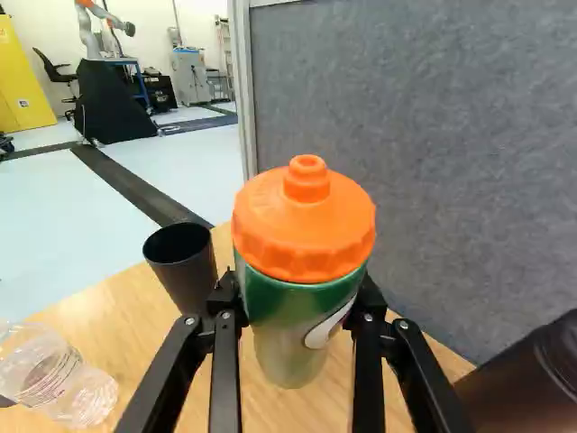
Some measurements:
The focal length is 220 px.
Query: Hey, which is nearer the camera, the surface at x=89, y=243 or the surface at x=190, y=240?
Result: surface at x=190, y=240
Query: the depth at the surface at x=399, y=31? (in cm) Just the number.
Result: 26.0
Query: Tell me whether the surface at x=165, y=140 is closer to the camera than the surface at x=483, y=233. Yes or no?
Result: no
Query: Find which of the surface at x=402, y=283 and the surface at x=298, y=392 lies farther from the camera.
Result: surface at x=402, y=283
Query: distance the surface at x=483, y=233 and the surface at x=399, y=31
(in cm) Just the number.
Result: 28.3
